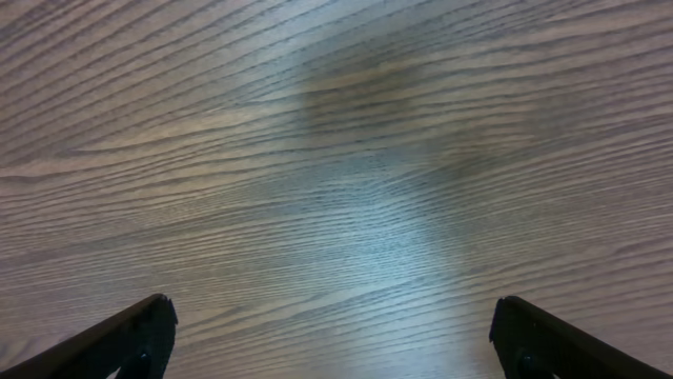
Question: Need depth of the surface at (170,35) from the camera.
Answer: I'd estimate 20.8 centimetres.

Question: What distance is the surface at (148,43) from the camera at?
Answer: The camera is 21.1 centimetres from the surface at (148,43).

Question: So how far away from us is the surface at (136,107) in this picture?
Answer: The depth is 22.9 centimetres.

Question: Tell me: the surface at (608,314) or the surface at (365,118), which is nearer the camera?
Answer: The surface at (365,118) is in front.

Question: Kindly provide the distance between the surface at (485,122) and the surface at (512,278).
Answer: Best guess: 12.8 centimetres.

